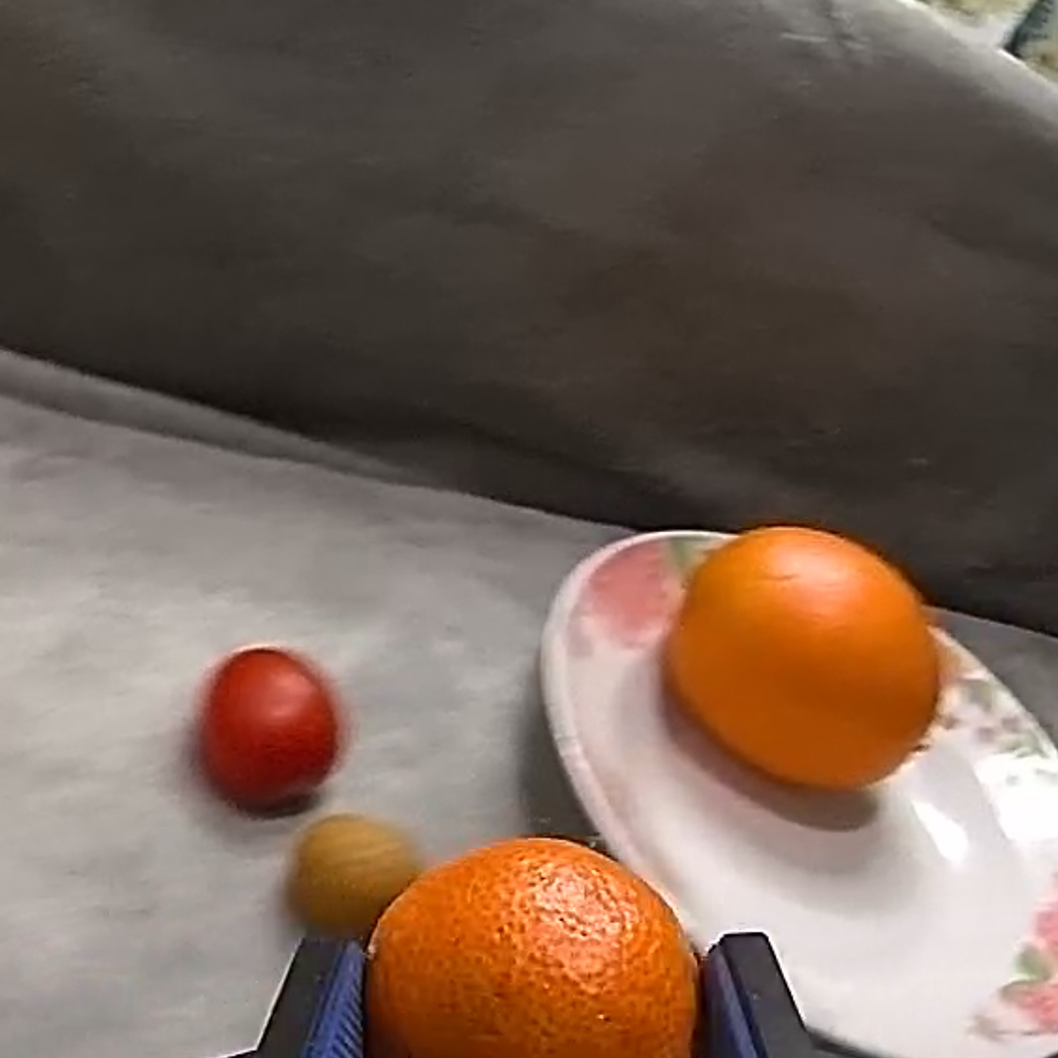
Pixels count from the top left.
If the image were rotated a full 360 degrees, which side would the white floral plate at (938, 916) be on, right or left?
A. left
B. right
Answer: B
Which way should the white floral plate at (938, 916) be pushed to move it toward the nearest side edge of the photo, left or right?
A. left
B. right
Answer: B
